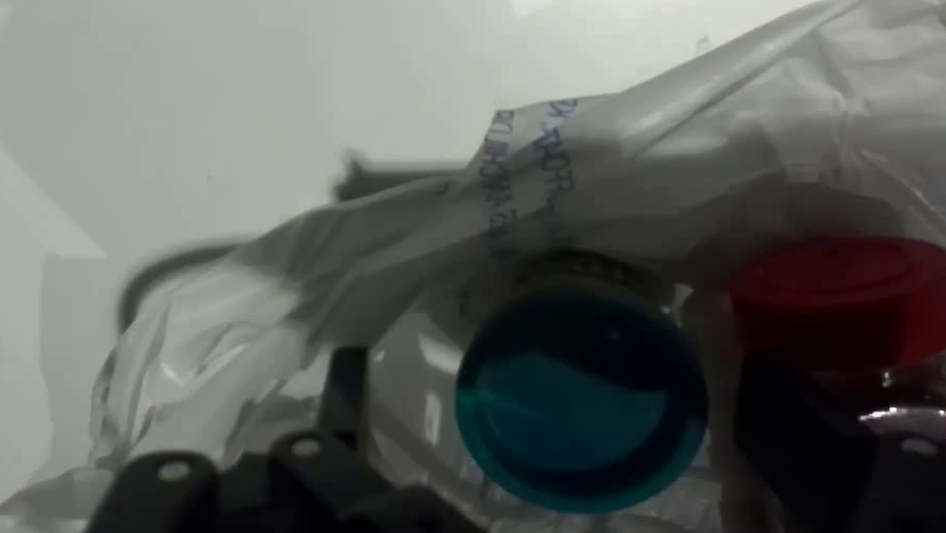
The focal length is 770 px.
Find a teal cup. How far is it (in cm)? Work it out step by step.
Pixel: (580, 408)
Edge pixels: (461, 438), (697, 360)
Size in the image = sqrt((697 - 461)^2 + (438 - 360)^2) = 249 px
Actual size: about 5.1 cm
Distance from the camera = focal length * actual size / size in the image = 770 * 5.1 / 249 = 15.8 cm
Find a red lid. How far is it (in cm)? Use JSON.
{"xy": [846, 302], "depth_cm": 15.2}
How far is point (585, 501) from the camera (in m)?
0.16
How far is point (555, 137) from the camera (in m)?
0.15
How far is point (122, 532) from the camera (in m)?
0.10
